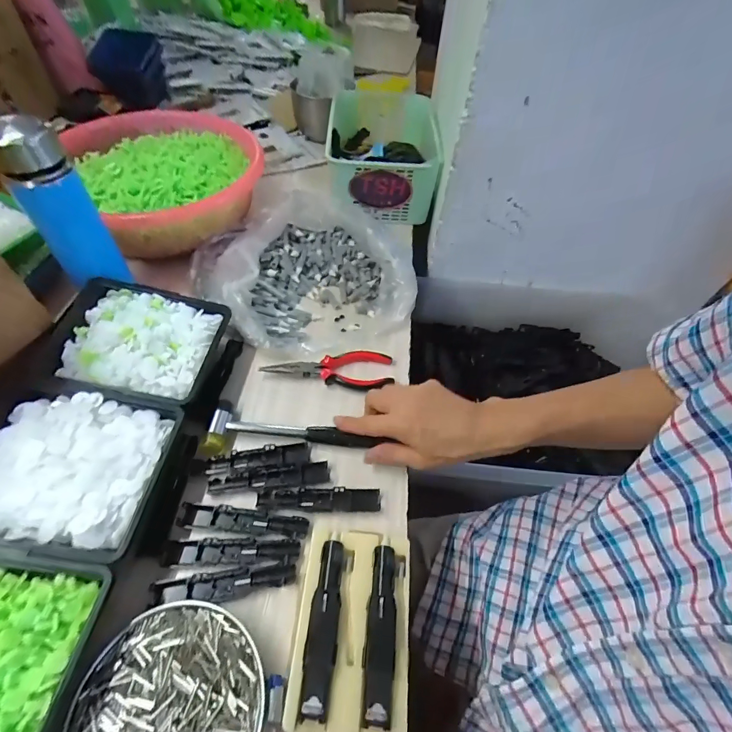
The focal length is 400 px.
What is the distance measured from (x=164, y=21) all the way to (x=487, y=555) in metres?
1.640

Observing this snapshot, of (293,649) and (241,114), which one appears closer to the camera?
(293,649)

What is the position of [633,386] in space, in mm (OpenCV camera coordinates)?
(249, 19, 369)

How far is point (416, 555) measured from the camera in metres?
0.460

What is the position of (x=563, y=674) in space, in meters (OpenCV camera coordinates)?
(0.157, 0.246, 0.315)

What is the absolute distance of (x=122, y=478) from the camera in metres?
0.349

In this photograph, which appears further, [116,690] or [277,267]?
[277,267]

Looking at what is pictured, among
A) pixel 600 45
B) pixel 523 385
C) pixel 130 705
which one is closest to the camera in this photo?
pixel 130 705

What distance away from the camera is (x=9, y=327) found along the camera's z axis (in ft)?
1.226

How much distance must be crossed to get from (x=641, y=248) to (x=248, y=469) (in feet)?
2.352

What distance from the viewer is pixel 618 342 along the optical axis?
0.751 m

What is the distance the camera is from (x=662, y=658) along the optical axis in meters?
0.258

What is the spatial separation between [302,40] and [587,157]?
1.043 metres

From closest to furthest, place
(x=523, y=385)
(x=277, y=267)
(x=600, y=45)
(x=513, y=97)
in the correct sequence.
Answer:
(x=600, y=45), (x=513, y=97), (x=277, y=267), (x=523, y=385)

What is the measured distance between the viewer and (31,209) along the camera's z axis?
1.346 feet

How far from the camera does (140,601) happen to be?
0.332 metres

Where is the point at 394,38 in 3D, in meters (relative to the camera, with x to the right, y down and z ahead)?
(0.098, -1.113, 1.347)

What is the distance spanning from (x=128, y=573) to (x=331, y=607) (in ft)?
0.584

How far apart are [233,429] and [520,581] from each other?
0.348 m

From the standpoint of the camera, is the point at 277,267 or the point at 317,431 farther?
the point at 277,267

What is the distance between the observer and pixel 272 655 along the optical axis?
0.321m

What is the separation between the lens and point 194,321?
464mm

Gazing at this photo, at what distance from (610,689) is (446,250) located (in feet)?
1.893
